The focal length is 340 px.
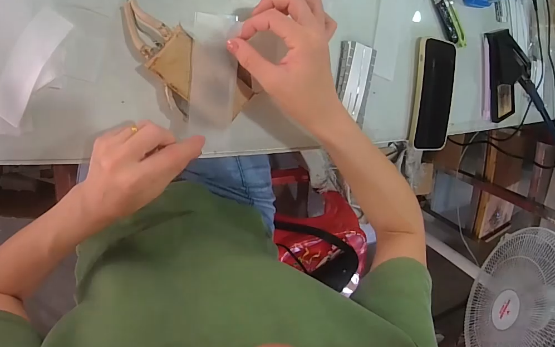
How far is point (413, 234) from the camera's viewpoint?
38.5cm

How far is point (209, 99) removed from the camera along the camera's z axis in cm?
32.3

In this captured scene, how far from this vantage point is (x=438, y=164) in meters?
1.359

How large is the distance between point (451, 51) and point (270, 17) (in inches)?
12.74

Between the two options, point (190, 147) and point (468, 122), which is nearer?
point (190, 147)

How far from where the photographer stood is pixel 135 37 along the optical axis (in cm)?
29.4

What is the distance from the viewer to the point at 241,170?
0.533m

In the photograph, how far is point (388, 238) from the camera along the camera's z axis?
1.319 ft

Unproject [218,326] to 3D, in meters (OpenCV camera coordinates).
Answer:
(-0.042, 0.131, 0.267)

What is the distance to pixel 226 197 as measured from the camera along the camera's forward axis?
51.1cm

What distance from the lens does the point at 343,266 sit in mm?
1012

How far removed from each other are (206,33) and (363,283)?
310 mm

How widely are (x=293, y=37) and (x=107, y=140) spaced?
0.191 m

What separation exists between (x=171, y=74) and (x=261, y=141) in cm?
13.4

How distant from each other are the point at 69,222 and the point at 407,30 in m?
0.484

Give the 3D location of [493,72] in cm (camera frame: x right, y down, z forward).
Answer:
(39.7, -14.9, 50.1)

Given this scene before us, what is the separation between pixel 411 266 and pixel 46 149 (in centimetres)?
40.8

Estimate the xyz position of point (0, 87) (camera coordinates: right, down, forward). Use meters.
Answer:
(-0.282, -0.082, 0.259)

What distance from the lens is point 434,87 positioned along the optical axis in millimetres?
455
